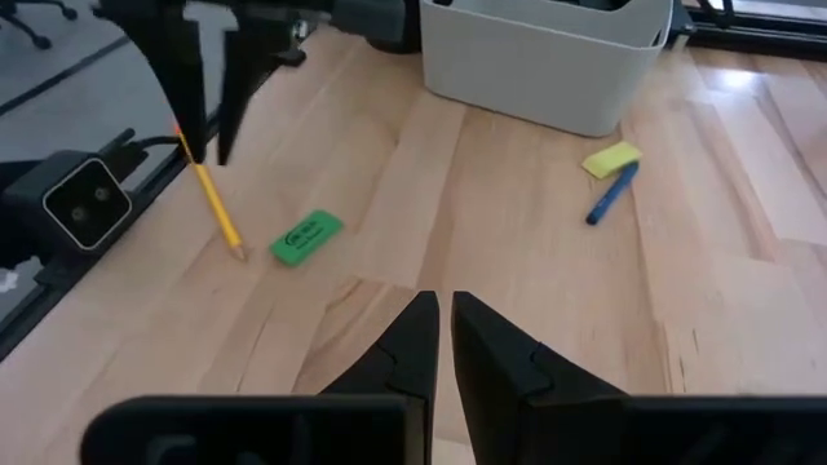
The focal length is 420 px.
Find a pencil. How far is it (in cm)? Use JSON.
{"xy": [230, 233], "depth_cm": 26.8}
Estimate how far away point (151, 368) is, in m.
0.21
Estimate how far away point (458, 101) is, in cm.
39.2
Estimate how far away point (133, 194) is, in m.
0.29
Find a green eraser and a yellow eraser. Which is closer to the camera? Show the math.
Green eraser: pixel (303, 239), depth ≈ 26.6 cm
Yellow eraser: pixel (622, 154), depth ≈ 33.3 cm
Comparison: 26.6 < 33.3
Closer: green eraser
